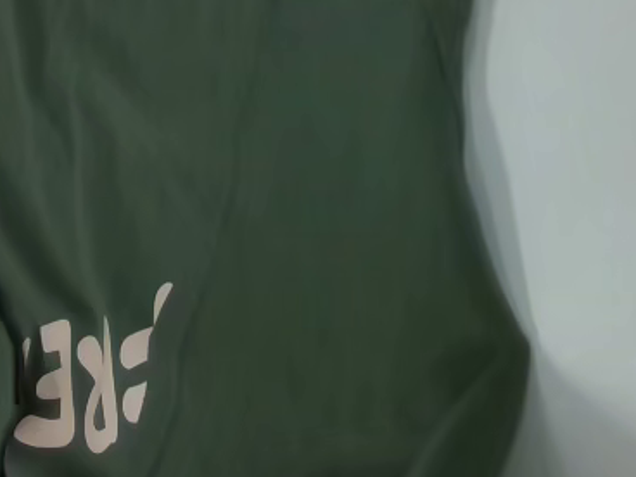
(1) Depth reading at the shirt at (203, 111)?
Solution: The depth is 39 centimeters.
